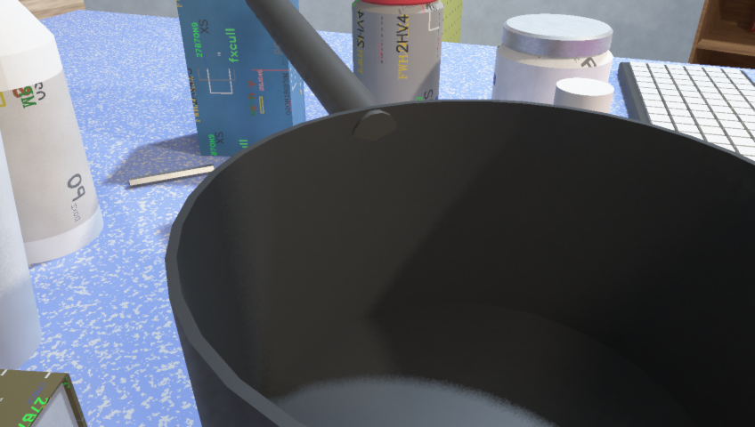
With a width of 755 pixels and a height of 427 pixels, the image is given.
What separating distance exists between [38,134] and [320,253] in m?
0.18

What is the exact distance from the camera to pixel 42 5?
0.92 m

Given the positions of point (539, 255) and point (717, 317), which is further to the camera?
point (539, 255)

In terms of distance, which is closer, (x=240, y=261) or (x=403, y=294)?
(x=240, y=261)

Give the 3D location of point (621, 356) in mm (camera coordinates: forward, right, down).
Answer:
(282, 116, 68)

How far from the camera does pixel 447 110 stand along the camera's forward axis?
0.27 metres

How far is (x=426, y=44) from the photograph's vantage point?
0.46 meters

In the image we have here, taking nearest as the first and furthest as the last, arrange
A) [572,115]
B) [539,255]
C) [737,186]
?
[737,186]
[572,115]
[539,255]

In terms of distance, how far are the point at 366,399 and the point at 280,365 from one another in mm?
42

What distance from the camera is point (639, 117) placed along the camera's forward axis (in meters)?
0.53

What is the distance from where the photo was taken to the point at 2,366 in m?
0.27

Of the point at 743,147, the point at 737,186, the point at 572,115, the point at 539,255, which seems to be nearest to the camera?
the point at 737,186

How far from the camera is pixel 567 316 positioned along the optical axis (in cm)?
29.8

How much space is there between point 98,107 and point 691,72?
61.4 cm

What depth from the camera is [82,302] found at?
0.32 m

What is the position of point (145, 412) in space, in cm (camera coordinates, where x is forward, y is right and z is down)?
(25.7, -10.0, 8.6)

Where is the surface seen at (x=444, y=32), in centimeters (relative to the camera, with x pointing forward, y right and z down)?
(241.4, 27.3, -73.7)

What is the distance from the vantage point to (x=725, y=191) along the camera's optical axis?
0.22m

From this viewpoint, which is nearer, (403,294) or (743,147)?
(403,294)

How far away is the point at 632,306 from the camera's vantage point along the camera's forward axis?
0.886 feet

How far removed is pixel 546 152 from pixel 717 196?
7.1 cm

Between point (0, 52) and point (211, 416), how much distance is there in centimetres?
25.6

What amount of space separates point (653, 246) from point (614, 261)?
0.02 meters
